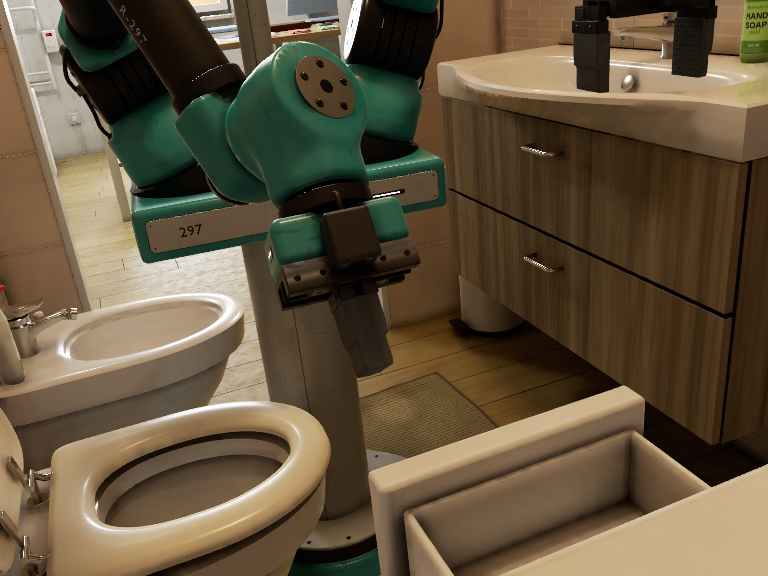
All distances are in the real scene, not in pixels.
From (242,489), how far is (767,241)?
3.092ft

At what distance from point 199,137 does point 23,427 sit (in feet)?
3.73

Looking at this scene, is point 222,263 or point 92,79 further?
point 222,263

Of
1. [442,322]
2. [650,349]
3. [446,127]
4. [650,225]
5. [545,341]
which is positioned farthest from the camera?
[442,322]

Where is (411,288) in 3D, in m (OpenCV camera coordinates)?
(0.093, 0.002, 2.402)

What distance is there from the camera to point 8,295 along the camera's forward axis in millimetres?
1924

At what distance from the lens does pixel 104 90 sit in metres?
0.99

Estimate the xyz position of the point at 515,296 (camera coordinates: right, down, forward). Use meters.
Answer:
(0.321, 0.021, 1.745)

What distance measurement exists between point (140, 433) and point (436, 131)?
4.648 ft

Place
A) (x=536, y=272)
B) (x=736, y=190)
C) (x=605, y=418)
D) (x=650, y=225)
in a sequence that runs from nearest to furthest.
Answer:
(x=605, y=418) < (x=736, y=190) < (x=650, y=225) < (x=536, y=272)

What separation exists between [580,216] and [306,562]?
0.85m

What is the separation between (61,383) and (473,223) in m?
1.04

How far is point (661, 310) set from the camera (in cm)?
126.3

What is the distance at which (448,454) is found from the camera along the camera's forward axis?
0.44m

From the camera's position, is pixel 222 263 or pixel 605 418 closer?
pixel 605 418

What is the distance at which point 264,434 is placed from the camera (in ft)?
3.93

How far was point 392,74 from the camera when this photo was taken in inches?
44.96

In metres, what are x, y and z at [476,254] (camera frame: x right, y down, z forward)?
(0.245, -0.089, 1.889)

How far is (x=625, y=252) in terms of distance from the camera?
1316 mm

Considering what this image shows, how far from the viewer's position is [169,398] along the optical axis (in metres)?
1.55

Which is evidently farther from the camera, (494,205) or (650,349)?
(494,205)

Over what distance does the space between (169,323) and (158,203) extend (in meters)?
0.78

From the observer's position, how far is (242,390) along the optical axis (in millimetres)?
2148
